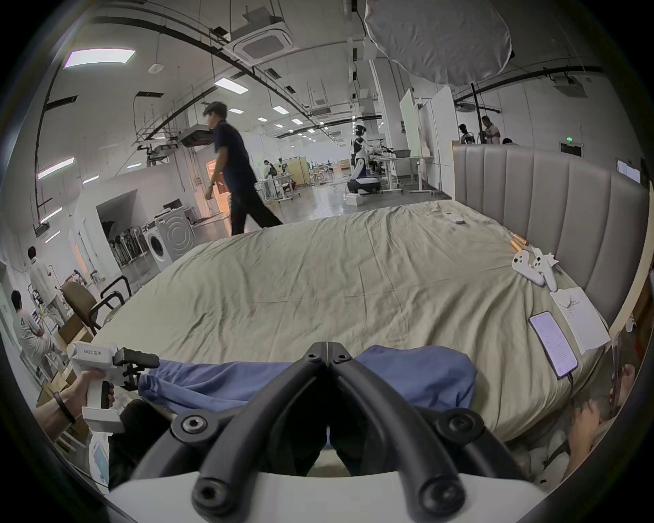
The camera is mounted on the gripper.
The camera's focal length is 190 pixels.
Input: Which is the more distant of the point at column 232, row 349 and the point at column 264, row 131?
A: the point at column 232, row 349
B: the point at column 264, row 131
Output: B
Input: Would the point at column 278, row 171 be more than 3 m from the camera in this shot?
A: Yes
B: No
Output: A
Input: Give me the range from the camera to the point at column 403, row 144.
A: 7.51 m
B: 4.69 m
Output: B
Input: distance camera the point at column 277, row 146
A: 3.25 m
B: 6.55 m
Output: B
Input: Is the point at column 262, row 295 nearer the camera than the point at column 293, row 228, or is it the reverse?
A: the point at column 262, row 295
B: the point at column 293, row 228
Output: A
